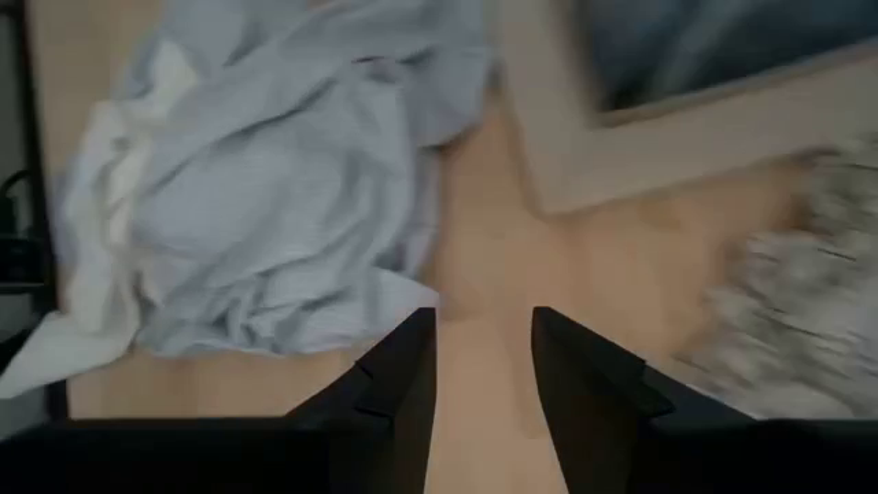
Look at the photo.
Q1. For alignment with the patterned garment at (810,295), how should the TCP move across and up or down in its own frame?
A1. 0.242 m to the right, 0.080 m down

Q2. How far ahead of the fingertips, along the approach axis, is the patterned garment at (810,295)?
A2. Around 0.175 m

